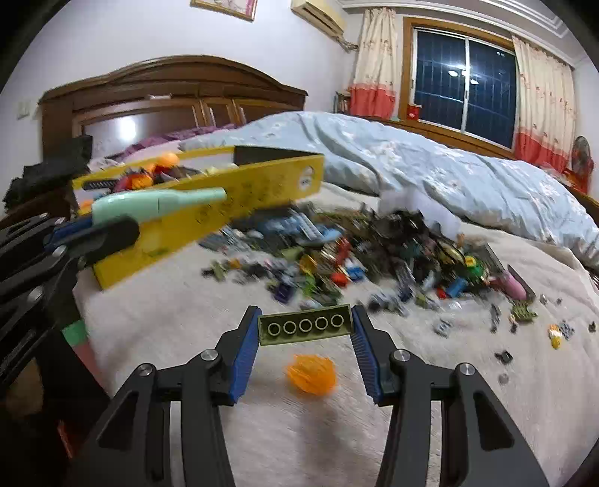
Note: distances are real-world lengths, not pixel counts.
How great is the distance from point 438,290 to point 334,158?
0.505 m

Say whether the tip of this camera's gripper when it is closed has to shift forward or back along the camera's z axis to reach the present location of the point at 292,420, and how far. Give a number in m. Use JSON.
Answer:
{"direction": "back", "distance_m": 0.018}

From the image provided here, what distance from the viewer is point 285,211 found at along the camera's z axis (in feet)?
1.036

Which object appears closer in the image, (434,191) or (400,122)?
(434,191)

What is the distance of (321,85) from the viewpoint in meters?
2.059

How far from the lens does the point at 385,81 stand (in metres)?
1.917

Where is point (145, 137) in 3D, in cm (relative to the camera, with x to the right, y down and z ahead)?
(-77.5, -55.0, 81.2)

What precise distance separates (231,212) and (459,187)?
1.800 feet

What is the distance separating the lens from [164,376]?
6.4 cm

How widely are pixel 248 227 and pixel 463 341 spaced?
0.277 metres

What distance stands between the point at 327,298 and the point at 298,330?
0.306 feet

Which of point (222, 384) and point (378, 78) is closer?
point (222, 384)

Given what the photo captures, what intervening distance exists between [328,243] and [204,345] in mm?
175

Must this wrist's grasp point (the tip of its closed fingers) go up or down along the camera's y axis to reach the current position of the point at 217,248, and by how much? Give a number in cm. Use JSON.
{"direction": "up", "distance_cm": 3.9}

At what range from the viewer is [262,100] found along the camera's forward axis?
1441 millimetres

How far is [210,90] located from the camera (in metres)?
1.095

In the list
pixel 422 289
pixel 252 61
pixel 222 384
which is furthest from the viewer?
pixel 252 61

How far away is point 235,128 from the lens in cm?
122.7

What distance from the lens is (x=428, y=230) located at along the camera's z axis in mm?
254

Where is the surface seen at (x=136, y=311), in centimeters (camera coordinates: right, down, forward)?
(-15.8, 5.7, 16.9)

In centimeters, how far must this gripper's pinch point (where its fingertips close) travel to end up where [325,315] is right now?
1.9

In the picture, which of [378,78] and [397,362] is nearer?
[397,362]

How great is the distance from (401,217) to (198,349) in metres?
0.242

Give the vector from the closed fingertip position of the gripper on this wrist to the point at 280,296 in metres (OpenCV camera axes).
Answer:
(-0.022, 0.004, 0.069)

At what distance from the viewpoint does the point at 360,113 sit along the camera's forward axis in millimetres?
2181

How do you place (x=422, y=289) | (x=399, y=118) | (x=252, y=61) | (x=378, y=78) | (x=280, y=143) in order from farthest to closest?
1. (x=399, y=118)
2. (x=378, y=78)
3. (x=252, y=61)
4. (x=280, y=143)
5. (x=422, y=289)

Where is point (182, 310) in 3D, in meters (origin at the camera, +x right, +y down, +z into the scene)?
(-0.110, 0.053, 0.180)
